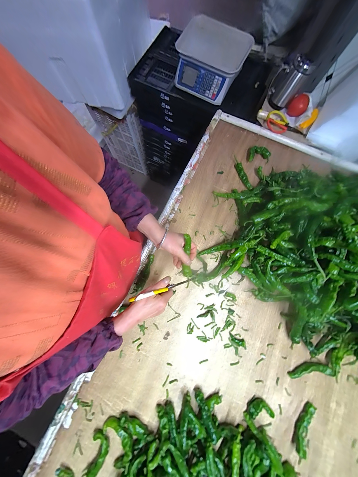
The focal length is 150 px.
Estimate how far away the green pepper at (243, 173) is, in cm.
58.7
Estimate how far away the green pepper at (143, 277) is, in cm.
50.0
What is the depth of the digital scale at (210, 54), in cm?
66.1
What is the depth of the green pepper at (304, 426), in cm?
42.3
